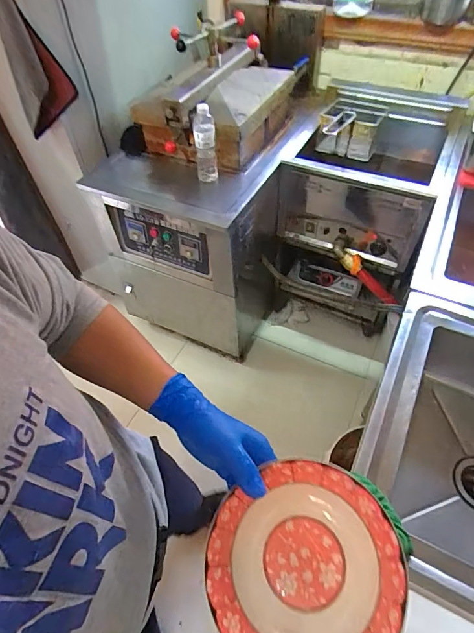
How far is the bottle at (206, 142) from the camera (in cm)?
115.0
